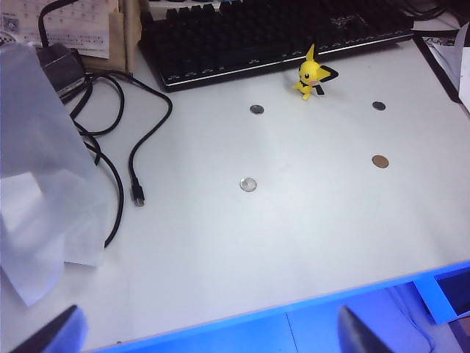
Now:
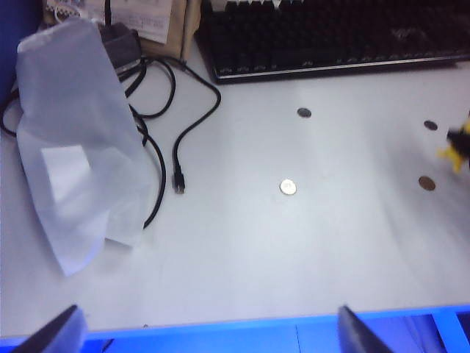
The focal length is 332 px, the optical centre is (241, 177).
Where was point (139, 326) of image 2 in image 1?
[113, 344]
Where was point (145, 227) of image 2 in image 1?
[106, 245]
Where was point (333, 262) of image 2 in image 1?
[298, 251]
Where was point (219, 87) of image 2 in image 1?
[169, 95]
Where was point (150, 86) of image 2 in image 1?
[98, 102]
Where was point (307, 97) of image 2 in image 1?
[258, 94]
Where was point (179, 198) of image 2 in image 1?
[140, 210]
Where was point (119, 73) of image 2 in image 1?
[64, 94]
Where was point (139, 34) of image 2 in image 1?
[80, 53]
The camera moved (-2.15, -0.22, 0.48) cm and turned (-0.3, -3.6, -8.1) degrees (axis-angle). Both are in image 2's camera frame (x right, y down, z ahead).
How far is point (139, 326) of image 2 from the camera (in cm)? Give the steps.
Same point in image 1: (113, 344)
Lens distortion: small
Without the rotation = (113, 344) rotated by (0.3, 3.6, 8.1) degrees = (115, 320)
Disparity in x = 115 - 139 = -24 px
Pixels from centre = 115 - 241 = -126 px
Depth = (focal length * move right - pixels from centre * move ahead) / disparity = (332 * (-2.15) - (-126) * 0.48) / (-24) = (-713.8 - (-60.48)) / (-24) = -653.32 / (-24) = 27.2 cm
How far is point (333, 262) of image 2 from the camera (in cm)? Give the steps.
Same point in image 1: (298, 251)
Lens distortion: small
Without the rotation = (298, 251) rotated by (0.3, 3.6, 8.1) degrees = (309, 259)
Disparity in x = 309 - 333 = -24 px
Pixels from centre = 309 - 241 = 68 px
Depth = (focal length * move right - pixels from centre * move ahead) / disparity = (332 * (-2.15) - 68 * 0.48) / (-24) = (-713.8 - 32.64) / (-24) = -746.44 / (-24) = 31.1 cm
